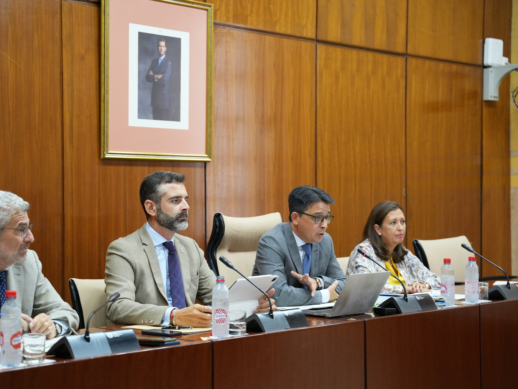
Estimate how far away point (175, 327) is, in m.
2.432
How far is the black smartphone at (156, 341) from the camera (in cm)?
205.3
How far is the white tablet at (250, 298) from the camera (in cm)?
249.8
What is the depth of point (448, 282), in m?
3.090
